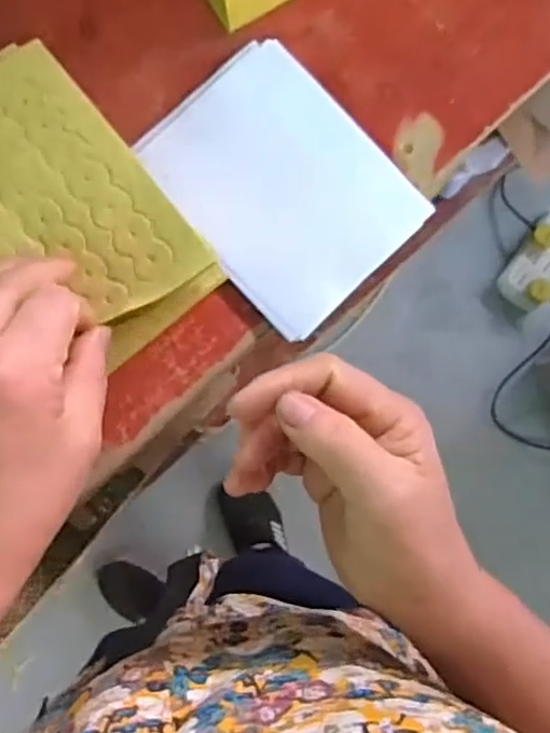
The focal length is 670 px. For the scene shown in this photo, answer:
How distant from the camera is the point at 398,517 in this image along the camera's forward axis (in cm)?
26.7

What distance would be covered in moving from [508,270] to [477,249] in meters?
0.07

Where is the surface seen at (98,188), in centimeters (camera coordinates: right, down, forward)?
(-9.0, -9.1, 35.2)

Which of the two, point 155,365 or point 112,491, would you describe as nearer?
point 155,365

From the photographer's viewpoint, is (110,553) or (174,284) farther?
(110,553)

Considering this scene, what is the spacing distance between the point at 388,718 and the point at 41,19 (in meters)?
0.44

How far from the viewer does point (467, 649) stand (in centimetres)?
29.3

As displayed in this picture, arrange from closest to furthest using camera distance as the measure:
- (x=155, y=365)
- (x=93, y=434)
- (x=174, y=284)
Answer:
(x=93, y=434)
(x=174, y=284)
(x=155, y=365)

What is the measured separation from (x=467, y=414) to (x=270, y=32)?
1.03 meters

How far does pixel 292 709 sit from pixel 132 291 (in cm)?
20.9

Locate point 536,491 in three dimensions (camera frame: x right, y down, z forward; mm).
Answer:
(511, 243, 1287)

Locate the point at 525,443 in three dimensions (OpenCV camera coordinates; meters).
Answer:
(0.482, 0.148, 1.269)

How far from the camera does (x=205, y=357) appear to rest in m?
0.42

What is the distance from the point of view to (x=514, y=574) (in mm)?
1370

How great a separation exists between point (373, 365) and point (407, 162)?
1002mm

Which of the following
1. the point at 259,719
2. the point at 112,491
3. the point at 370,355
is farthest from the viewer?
the point at 370,355

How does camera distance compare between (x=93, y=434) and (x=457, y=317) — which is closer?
(x=93, y=434)

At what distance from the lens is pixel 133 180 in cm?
35.1

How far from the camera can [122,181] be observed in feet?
1.15

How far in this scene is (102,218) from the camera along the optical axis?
353 mm

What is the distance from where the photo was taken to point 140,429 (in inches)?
16.45

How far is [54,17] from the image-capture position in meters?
0.44

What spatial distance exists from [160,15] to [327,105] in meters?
0.12
